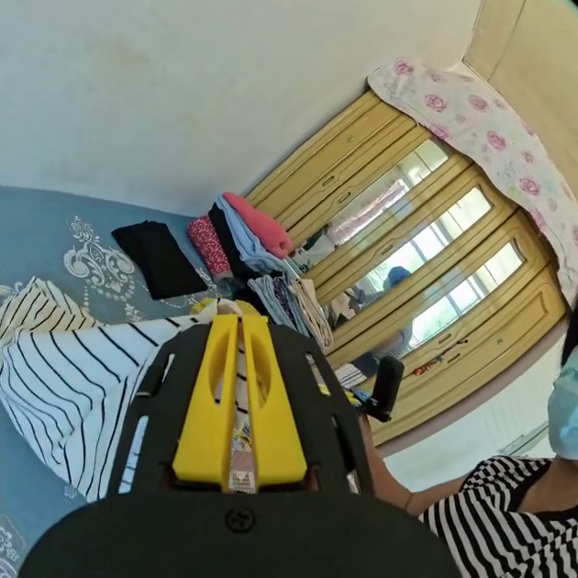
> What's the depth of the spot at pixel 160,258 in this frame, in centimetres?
Estimated at 93.9 cm.
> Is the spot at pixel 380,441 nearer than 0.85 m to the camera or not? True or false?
False
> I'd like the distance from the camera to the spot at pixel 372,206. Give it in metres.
The depth is 1.584 m.
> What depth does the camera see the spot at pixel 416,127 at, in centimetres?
141.3 cm from the camera.
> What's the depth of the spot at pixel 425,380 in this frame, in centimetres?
The spot at pixel 425,380 sits about 154.4 cm away.
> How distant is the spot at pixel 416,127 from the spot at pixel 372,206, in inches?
~24.8 in
